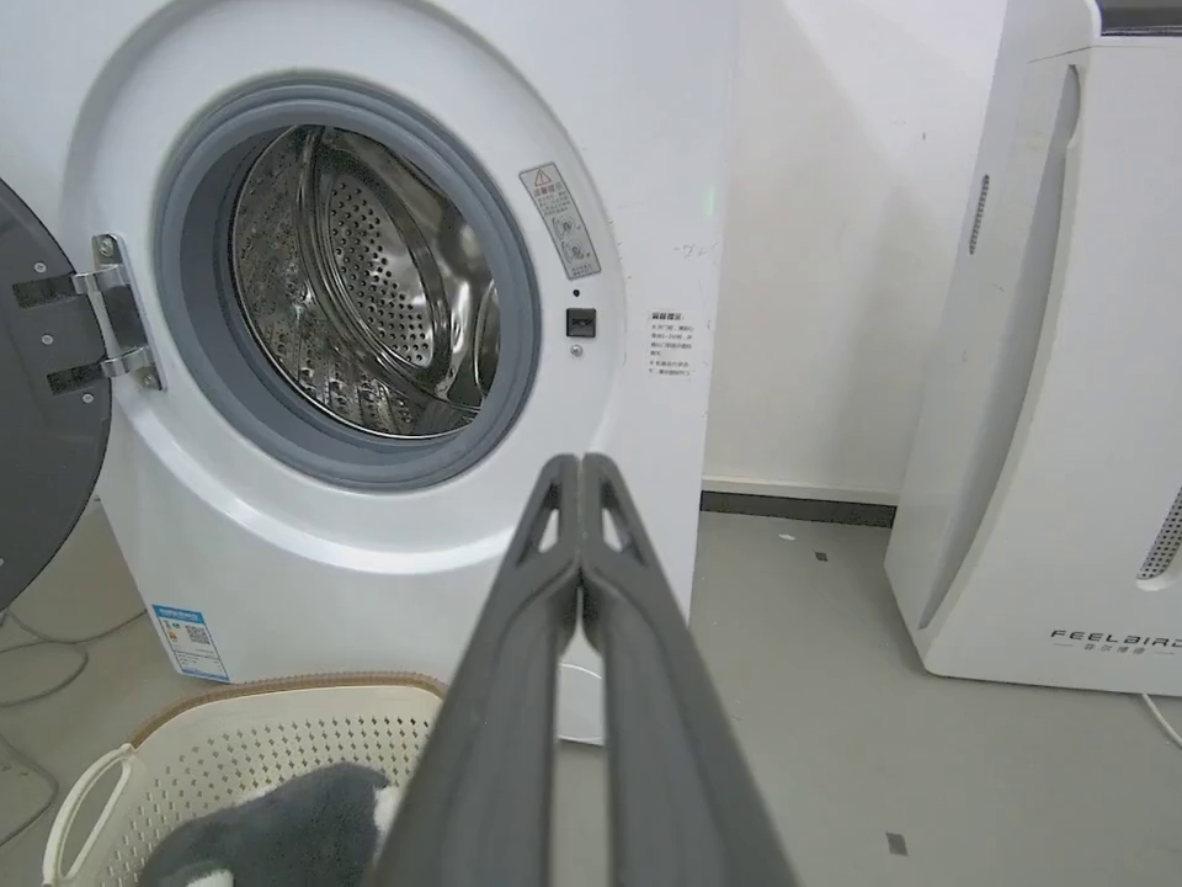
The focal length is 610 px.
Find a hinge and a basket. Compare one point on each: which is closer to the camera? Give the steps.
Hinge: pixel (105, 285), depth: about 50.1 cm
Basket: pixel (253, 734), depth: about 57.2 cm
Depths: 50.1 < 57.2
Closer: hinge
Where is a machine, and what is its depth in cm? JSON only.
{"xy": [329, 291], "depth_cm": 84.6}
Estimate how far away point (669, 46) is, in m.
0.35
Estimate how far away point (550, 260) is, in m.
0.44
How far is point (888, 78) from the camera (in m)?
0.75
